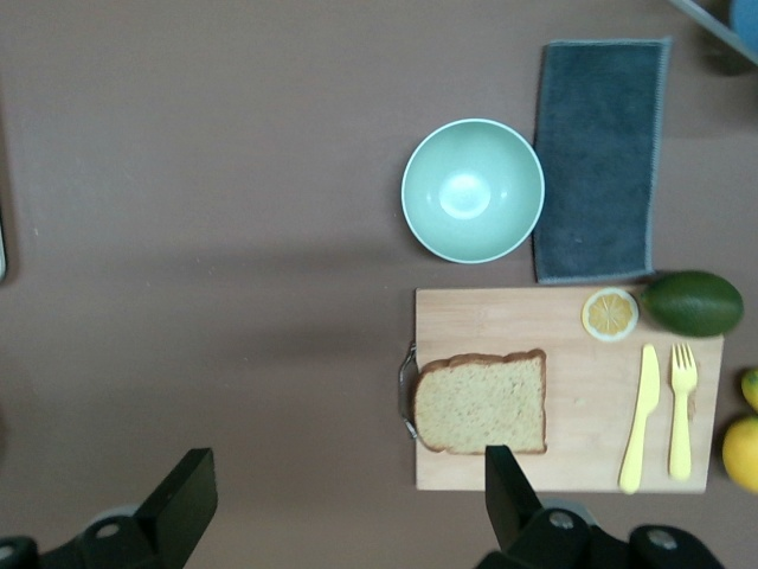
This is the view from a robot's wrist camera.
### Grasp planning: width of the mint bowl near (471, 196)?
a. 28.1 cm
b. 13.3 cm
b

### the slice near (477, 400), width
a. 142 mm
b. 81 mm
a

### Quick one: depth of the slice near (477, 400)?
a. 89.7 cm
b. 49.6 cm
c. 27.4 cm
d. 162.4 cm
b

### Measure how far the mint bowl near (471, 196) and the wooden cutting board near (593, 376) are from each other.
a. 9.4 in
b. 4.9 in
a

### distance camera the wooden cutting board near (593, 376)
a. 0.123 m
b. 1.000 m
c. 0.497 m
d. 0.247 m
c

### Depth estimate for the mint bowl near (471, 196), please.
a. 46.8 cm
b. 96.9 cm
a

